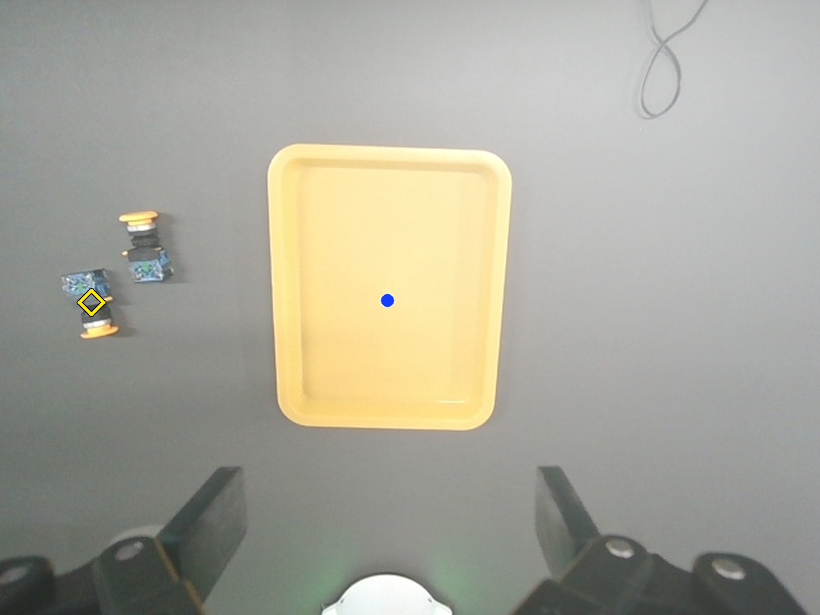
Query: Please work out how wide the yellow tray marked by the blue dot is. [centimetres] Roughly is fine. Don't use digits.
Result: twenty-seven centimetres
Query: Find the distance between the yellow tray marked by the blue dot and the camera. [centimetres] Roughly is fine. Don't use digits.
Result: sixty centimetres
